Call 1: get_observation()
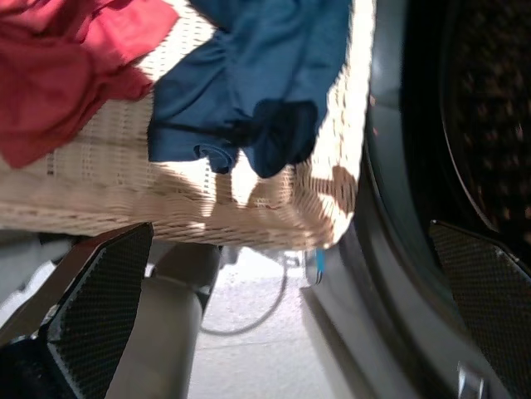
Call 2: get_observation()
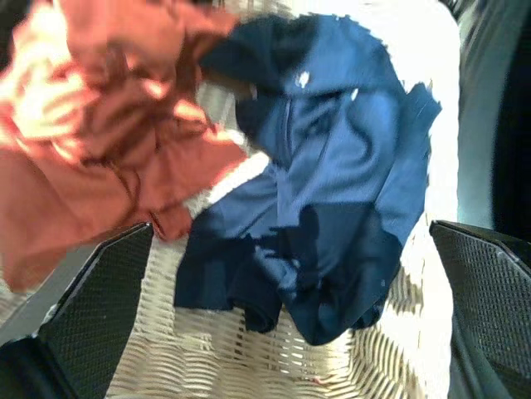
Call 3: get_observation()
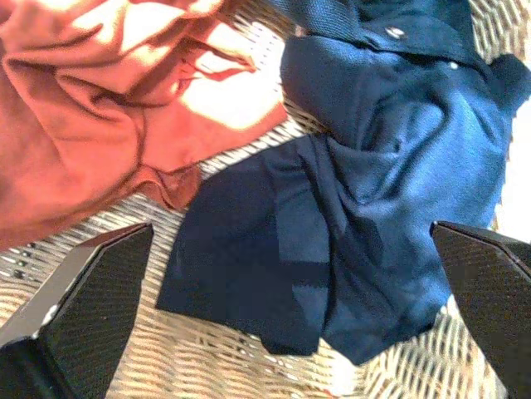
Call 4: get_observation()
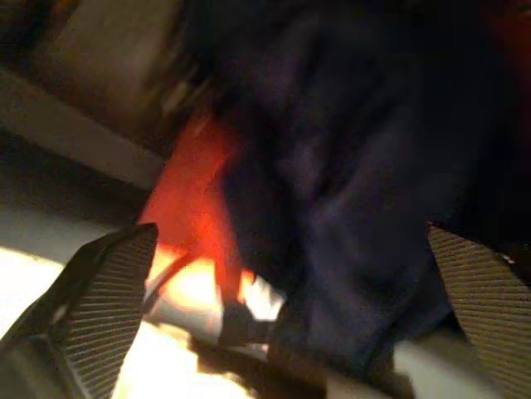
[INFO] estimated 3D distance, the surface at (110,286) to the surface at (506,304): 9.1 cm
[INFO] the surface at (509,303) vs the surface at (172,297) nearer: the surface at (509,303)
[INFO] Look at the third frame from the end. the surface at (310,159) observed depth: 22.0 cm
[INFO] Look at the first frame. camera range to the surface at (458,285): 9.2 cm
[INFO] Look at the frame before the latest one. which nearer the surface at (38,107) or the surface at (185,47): the surface at (38,107)
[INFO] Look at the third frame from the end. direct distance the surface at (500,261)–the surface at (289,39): 20.4 cm
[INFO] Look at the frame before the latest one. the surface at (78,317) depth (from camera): 6.7 cm
